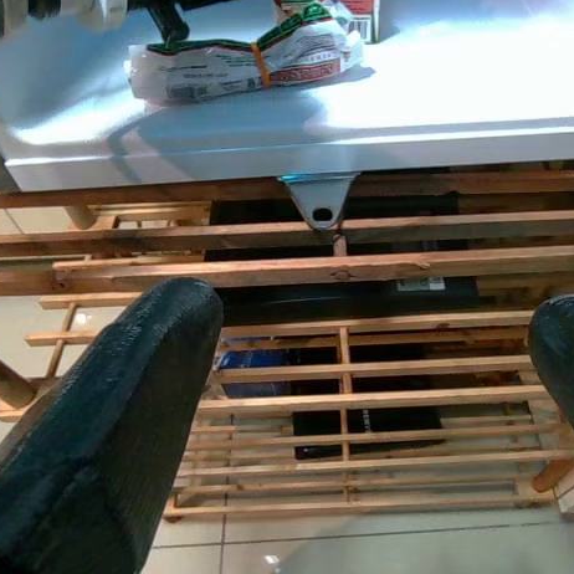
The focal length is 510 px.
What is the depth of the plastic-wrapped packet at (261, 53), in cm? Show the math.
Actual size ≈ 14.1 cm
Edge pixels: (132, 85), (356, 31)
Size in pixels = √((356 - 132)² + (85 - 31)²) = 230 px
Distance from the camera = focal length · actual size / size in pixels = 510 · 14.1 / 230 = 31.3 cm
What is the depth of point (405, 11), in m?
0.375
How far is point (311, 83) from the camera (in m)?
0.318
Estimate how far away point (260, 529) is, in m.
0.823
